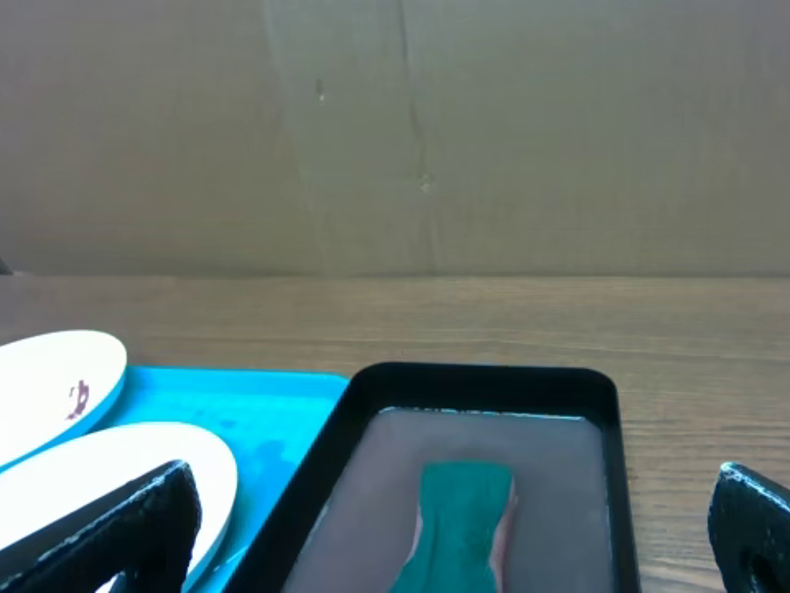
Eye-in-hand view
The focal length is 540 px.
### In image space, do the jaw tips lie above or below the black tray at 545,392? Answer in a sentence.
The jaw tips appear below the black tray at 545,392 in the photo.

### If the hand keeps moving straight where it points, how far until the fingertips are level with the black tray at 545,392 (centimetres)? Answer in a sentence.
Along the tool axis, the black tray at 545,392 sits beyond the tool tip by 24.9 centimetres.

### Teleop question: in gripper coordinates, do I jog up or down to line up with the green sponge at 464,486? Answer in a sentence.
In the gripper frame, pointing straight at the green sponge at 464,486 requires the gripper to move down.

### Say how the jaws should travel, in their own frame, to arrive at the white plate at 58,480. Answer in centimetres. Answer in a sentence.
Using the gripper's own axes, the move from the fingertips to the white plate at 58,480 is 26.9 centimetres to the left, 19.4 centimetres down and 20.2 centimetres forward.

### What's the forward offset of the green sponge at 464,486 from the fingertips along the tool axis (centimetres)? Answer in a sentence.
In the pointing direction, the distance still to close between the jaws and the green sponge at 464,486 is 15.6 centimetres.

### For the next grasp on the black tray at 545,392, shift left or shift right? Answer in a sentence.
In the photo, the black tray at 545,392 is found to the right of the gripper.

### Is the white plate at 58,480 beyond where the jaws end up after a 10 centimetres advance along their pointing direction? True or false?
True.

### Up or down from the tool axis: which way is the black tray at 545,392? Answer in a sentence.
For pointing at the black tray at 545,392, the required vertical shift in the gripper's own frame is down.

